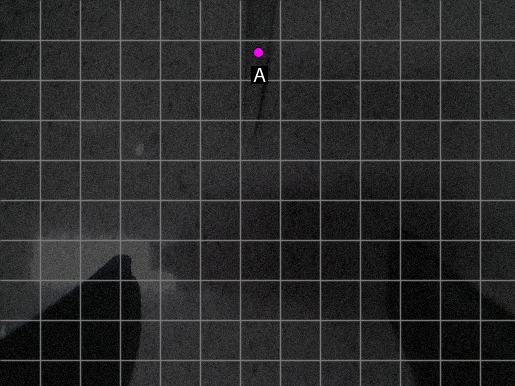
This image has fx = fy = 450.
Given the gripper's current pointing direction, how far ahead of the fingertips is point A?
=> Approximately 12.4 cm.
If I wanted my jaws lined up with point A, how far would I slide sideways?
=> Left: 0.4 cm.
